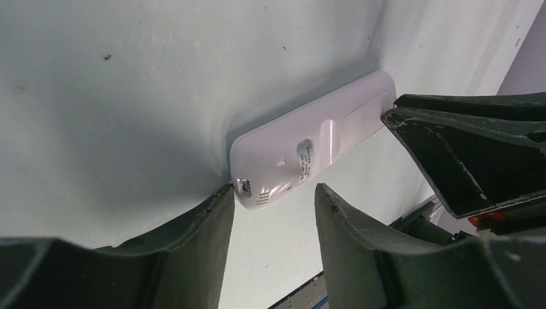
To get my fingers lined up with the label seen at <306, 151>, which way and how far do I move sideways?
Right: 1.8 cm.
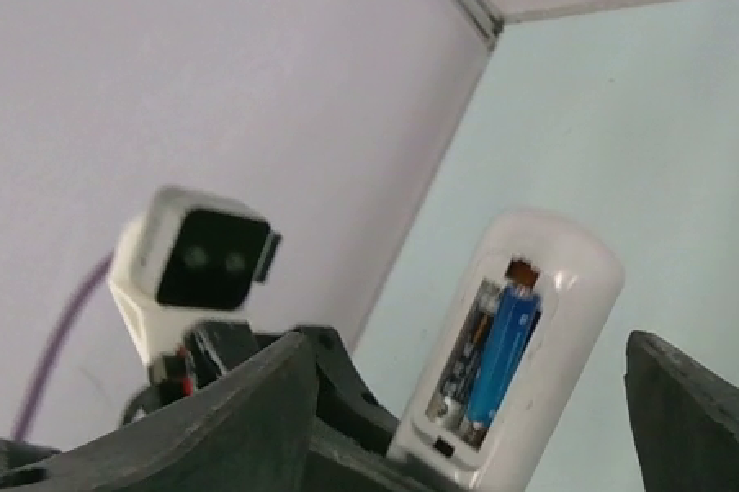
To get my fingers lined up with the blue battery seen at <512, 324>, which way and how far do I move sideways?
Right: 1.1 cm.
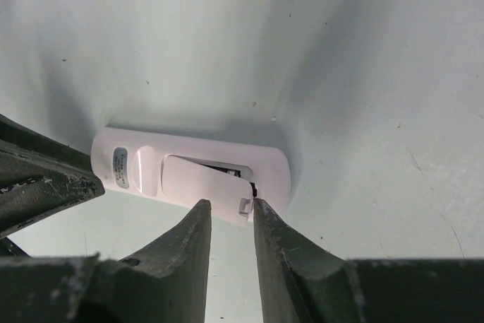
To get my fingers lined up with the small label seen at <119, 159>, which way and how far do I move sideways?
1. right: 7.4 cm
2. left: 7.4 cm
2. left: 7.4 cm
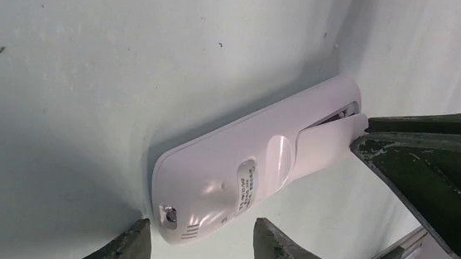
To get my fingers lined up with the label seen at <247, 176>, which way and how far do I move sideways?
Right: 2.0 cm.
